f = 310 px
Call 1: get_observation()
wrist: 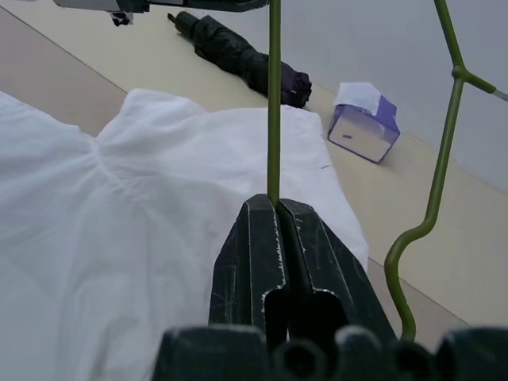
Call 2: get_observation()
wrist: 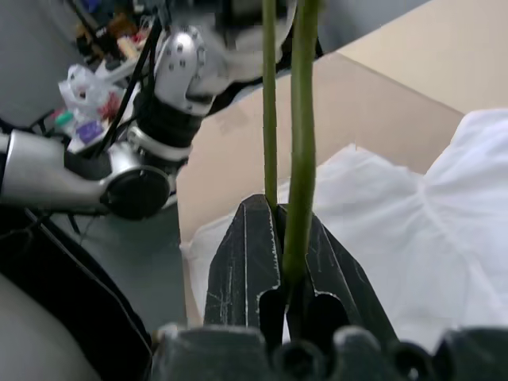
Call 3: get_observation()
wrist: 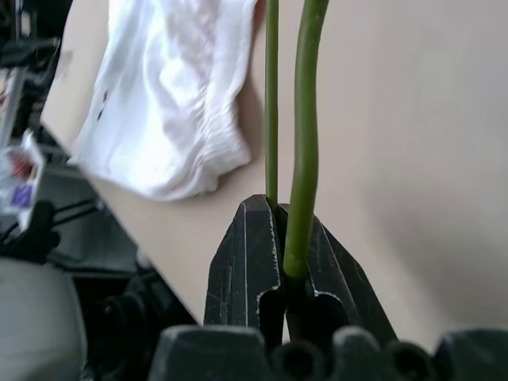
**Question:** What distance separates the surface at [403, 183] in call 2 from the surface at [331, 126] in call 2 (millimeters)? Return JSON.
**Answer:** {"answer_mm": 169}

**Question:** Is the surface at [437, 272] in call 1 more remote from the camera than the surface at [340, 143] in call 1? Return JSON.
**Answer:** {"answer": false}

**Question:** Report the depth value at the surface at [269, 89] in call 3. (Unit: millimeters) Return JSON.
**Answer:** {"answer_mm": 87}

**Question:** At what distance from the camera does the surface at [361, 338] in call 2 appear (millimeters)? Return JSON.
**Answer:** {"answer_mm": 51}

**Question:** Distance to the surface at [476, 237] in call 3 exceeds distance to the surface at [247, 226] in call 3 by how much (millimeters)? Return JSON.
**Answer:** {"answer_mm": 36}

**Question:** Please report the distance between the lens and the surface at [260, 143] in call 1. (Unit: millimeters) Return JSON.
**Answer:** {"answer_mm": 397}

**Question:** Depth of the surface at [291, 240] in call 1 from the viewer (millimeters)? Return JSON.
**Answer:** {"answer_mm": 71}

